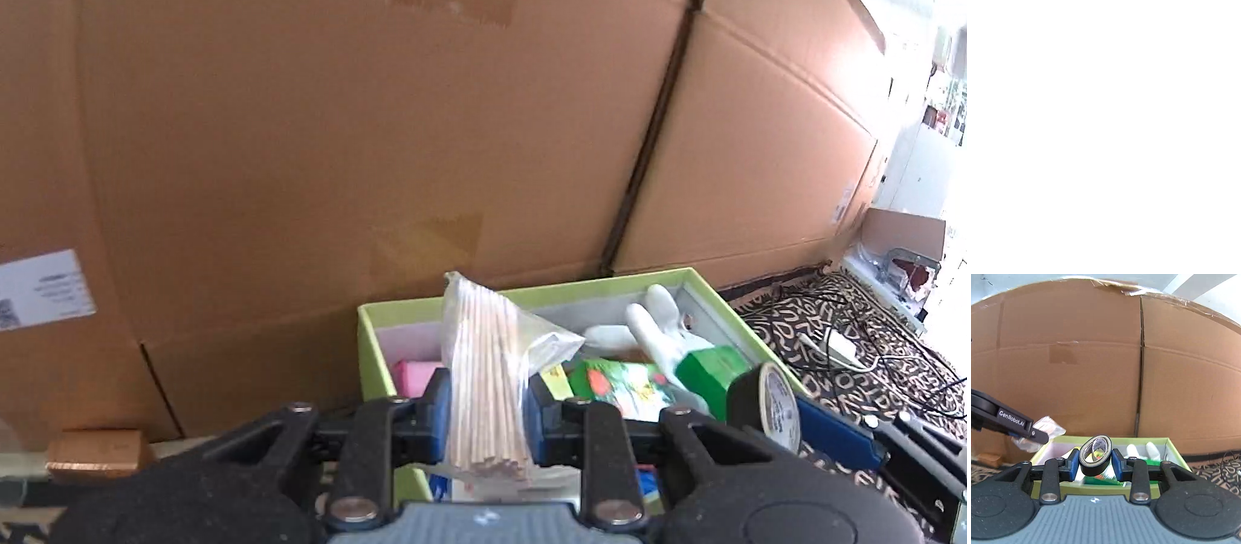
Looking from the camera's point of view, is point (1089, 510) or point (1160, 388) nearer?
point (1089, 510)

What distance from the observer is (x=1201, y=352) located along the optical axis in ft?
1.081

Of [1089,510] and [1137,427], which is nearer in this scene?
[1089,510]

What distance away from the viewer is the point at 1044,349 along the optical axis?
30.5 cm

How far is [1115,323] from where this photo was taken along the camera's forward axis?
30.7 cm

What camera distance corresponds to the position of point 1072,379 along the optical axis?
12.90 inches

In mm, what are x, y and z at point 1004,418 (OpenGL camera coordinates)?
(-95, -8, -122)

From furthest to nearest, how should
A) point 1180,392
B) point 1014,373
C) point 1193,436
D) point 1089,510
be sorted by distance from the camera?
point 1193,436
point 1180,392
point 1014,373
point 1089,510

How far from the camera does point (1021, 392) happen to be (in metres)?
0.321

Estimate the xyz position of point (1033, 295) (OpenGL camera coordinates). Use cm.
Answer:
(-16.7, 27.8, -26.6)

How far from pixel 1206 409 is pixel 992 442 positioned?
0.605m

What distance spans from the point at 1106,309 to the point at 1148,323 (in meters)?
0.103

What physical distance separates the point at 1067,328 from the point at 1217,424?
0.482m

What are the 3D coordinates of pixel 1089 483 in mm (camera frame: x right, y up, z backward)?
(-25, -120, -227)

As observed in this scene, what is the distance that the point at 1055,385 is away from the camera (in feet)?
1.072

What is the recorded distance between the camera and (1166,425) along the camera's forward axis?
1.198 feet

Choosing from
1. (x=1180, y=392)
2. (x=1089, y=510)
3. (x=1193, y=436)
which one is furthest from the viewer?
(x=1193, y=436)

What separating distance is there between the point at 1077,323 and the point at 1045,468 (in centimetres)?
31.3

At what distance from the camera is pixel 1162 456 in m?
0.353

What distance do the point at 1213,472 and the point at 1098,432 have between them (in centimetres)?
34.6

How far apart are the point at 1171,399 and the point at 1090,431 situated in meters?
0.209

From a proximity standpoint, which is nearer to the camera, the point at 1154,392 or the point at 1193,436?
the point at 1154,392

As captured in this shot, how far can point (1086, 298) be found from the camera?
0.285 meters
